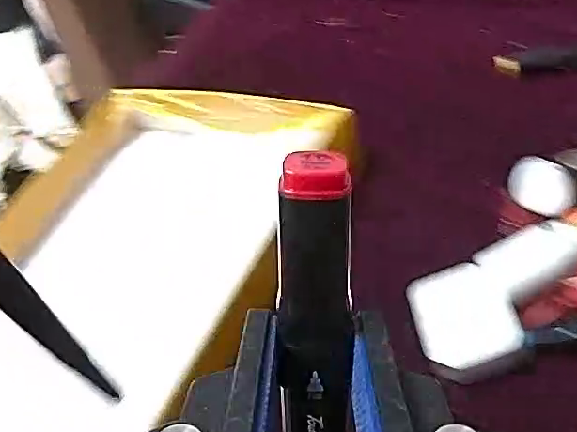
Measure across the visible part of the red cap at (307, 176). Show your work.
Physical size ≈ 1.2 cm
Opposite edges: (282, 176), (350, 176)
Size in pixels = 350 - 282 = 68 px
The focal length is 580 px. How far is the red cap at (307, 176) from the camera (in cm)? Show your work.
Distance = focal length * physical size / size in pixels = 580 * 1.2 / 68 = 10.2 cm
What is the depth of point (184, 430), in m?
0.081
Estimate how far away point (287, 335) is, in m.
0.110
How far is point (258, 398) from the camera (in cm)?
9.0
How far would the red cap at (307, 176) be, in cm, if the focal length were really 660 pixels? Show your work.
Distance = focal length * physical size / size in pixels = 660 * 1.2 / 68 = 11.6 cm
